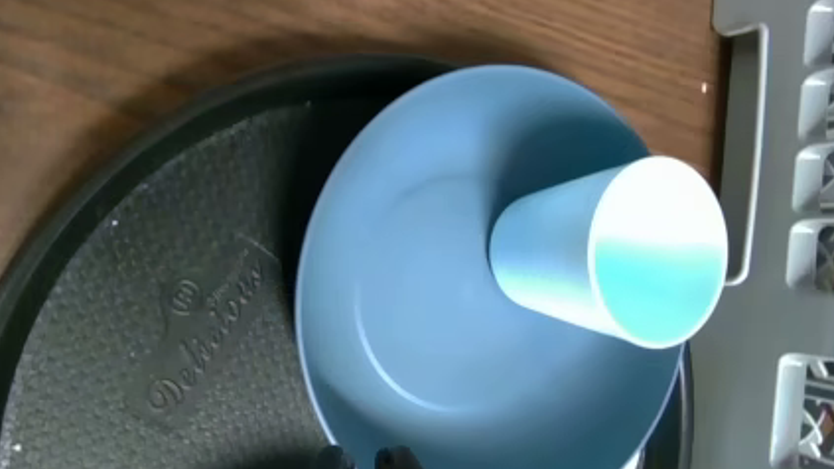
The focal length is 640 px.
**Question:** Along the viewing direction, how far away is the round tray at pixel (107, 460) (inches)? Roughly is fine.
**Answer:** 10 inches

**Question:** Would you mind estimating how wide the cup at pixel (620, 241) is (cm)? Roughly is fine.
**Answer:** 10 centimeters

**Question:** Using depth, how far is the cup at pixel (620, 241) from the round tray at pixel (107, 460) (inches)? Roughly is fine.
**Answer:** 10 inches

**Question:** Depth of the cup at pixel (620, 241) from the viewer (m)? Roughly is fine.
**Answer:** 0.30 meters

